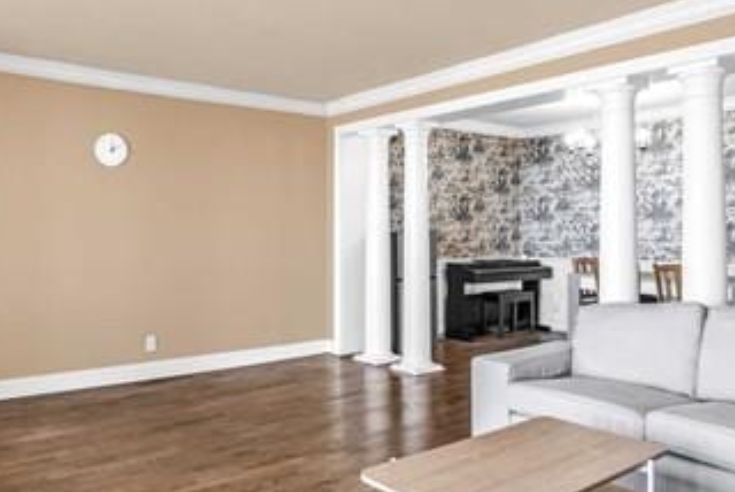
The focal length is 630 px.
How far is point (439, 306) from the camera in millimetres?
7136

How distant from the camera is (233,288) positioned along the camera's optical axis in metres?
5.67

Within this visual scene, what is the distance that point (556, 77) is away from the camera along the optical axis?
4118 millimetres

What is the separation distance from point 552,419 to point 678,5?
235 cm

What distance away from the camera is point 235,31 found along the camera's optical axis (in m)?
3.88

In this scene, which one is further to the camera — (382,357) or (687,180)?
(382,357)

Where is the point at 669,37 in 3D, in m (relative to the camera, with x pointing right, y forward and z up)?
(1.72, 3.55, 1.19)

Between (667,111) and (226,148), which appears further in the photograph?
(667,111)

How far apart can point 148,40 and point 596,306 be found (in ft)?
10.6

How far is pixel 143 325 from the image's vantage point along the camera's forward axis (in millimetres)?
5189

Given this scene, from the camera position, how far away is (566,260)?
24.3 feet

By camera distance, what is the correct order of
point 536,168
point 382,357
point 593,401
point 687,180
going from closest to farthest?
point 593,401, point 687,180, point 382,357, point 536,168

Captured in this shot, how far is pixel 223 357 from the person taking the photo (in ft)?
18.5

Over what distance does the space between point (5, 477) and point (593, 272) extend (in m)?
5.54

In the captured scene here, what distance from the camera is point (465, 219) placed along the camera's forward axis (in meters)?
7.63

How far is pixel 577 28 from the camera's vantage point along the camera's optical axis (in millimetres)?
3862

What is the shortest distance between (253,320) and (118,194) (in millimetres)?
1661

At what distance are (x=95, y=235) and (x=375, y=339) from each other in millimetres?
2617

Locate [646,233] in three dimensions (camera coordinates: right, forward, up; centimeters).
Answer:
(309, 709, 17)

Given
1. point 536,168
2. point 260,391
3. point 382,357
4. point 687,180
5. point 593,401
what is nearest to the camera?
point 593,401

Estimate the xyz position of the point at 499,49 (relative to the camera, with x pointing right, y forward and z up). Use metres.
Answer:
(0.91, 4.32, 1.38)

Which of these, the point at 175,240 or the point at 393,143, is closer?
the point at 175,240

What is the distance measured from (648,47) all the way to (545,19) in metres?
0.61
